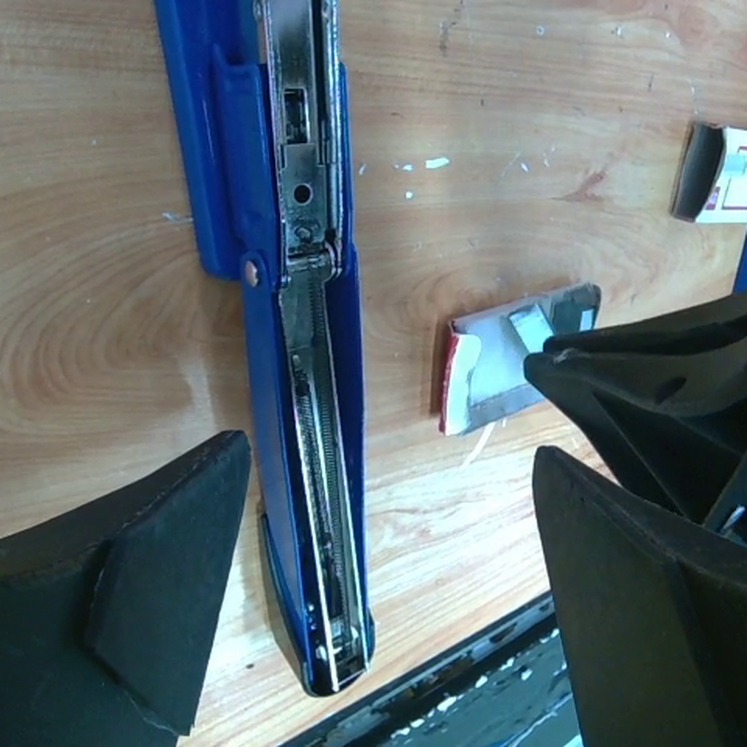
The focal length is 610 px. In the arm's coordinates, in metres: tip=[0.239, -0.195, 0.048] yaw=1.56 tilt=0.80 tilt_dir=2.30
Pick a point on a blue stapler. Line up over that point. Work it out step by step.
Blue stapler: pixel (254, 70)
Going straight down, the gripper lands at: (348, 427)
Offset right in the picture ~ -0.025 m
Offset up in the picture ~ 0.085 m
Picture right, in the arm's axes = (cos(yaw), sin(yaw)) = (cos(1.56), sin(1.56)) = (0.011, 1.000)
Picture up, in the arm's axes = (-sin(yaw), cos(yaw)) = (-1.000, 0.011)
Move = offset right * picture right + offset up * picture up = -0.025 * (0.011, 1.000) + 0.085 * (-1.000, 0.011) = (-0.085, -0.024) m
Target = tip + move = (0.239, -0.195) + (-0.085, -0.024) = (0.154, -0.219) m
Distance to move = sqrt((-0.085)**2 + (-0.024)**2) = 0.088 m
Already lined up (within 0.02 m)? 0.088 >= 0.02, so no
